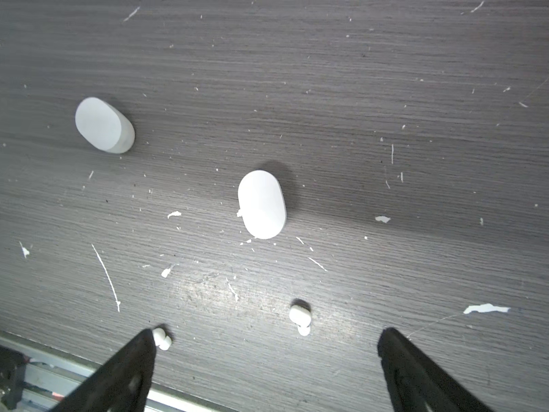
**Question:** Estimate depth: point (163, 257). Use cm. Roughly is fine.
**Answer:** Roughly 25 centimeters from the viewpoint.

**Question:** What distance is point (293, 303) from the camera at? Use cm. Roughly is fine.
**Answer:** About 23 centimeters.

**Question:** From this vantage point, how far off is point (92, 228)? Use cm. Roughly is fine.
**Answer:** About 26 centimeters.

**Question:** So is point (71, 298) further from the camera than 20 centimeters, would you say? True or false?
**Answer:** true

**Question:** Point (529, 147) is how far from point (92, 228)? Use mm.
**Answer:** Around 439 millimeters.

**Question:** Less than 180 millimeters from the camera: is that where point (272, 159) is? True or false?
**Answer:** false

